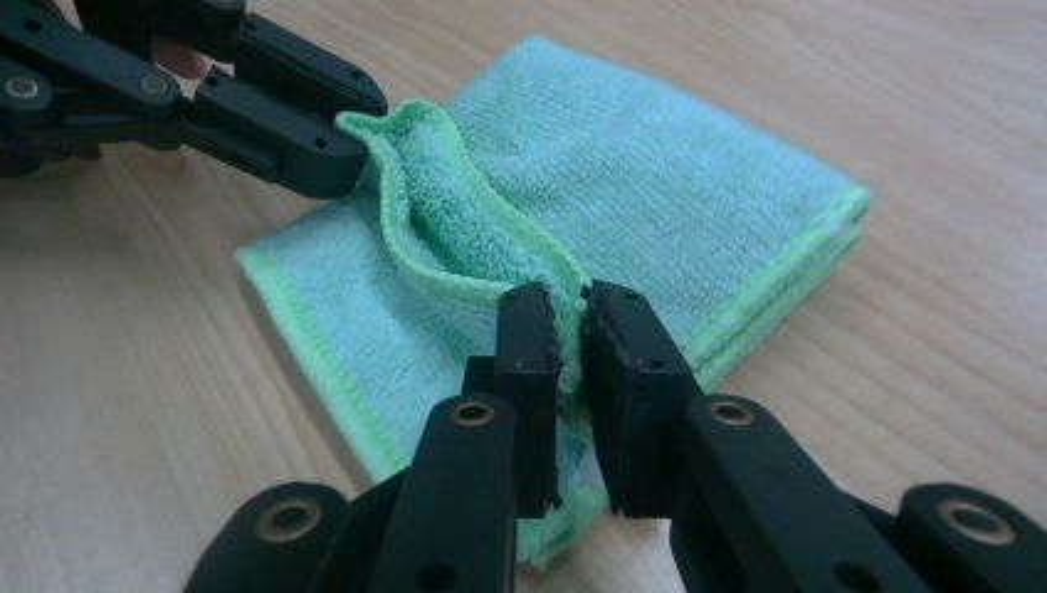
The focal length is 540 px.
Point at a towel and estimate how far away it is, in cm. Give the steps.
Pixel: (576, 176)
Opposite edges: (348, 440), (682, 92)
Apparent span = sqrt((682 - 348)^2 + (440 - 92)^2) = 482 px
Physical span: about 10.9 cm
Depth = focal length * physical span / apparent span = 540 * 10.9 / 482 = 12.2 cm
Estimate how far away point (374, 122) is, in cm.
14.2
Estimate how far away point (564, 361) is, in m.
0.093
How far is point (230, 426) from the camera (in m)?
0.134
